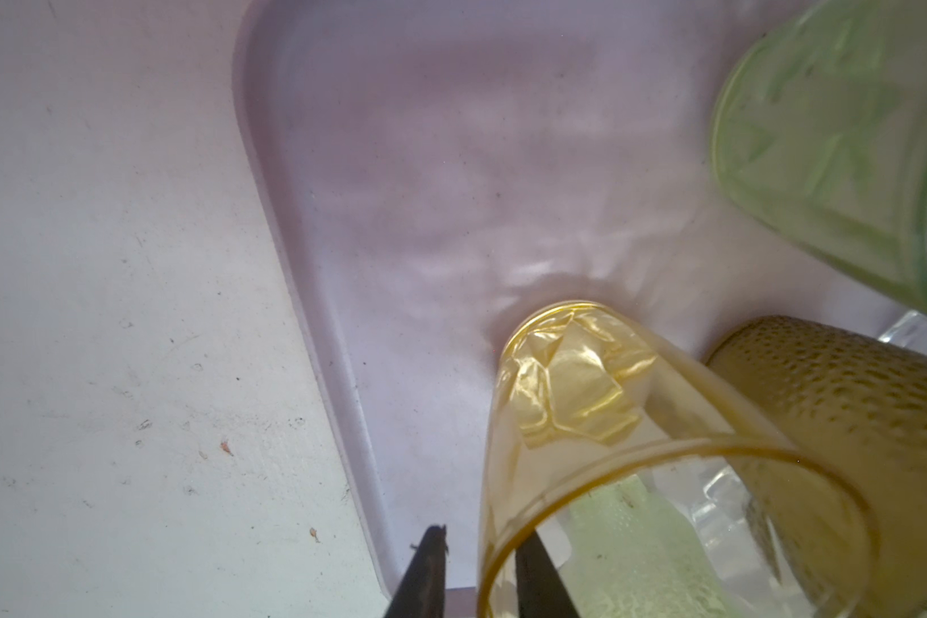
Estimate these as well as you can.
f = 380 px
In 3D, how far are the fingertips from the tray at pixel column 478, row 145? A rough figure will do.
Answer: 11 centimetres.
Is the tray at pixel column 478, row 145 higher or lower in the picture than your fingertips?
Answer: Higher.
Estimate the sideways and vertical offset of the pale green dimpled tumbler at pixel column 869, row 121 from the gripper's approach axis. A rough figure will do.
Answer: Right 7 centimetres, up 9 centimetres.
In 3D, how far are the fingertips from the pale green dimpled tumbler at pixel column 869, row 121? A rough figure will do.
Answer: 11 centimetres.
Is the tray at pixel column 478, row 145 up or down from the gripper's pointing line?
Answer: Up.
